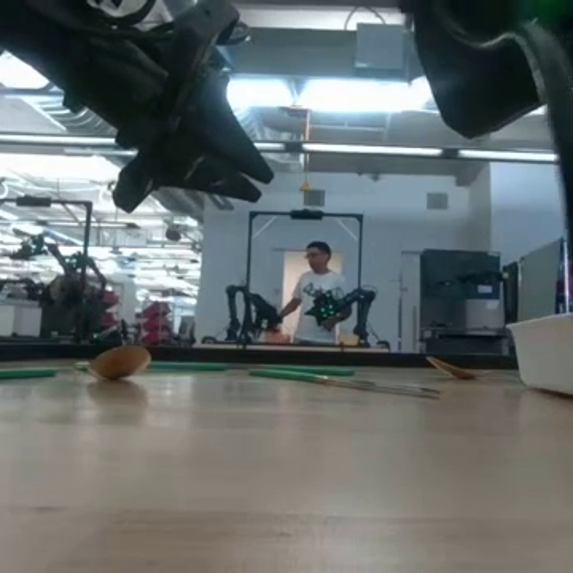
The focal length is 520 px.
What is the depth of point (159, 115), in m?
0.356
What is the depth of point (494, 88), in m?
0.192
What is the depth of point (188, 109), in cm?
33.2
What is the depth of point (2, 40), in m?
0.340
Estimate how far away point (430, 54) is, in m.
0.215
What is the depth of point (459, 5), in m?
0.194
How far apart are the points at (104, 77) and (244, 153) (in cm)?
10.1
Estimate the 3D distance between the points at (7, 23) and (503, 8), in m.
0.320
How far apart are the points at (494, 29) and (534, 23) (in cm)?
1.3
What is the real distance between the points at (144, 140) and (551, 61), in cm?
30.0
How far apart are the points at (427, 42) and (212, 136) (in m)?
0.188
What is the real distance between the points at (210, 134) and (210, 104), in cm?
2.8
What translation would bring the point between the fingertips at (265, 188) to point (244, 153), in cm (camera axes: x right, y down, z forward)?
-1.1, -2.1, -2.4
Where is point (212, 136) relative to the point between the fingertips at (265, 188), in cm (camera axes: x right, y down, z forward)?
-2.9, -2.8, -4.3
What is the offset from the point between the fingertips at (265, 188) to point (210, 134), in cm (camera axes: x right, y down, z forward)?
-3.0, -2.9, -4.4
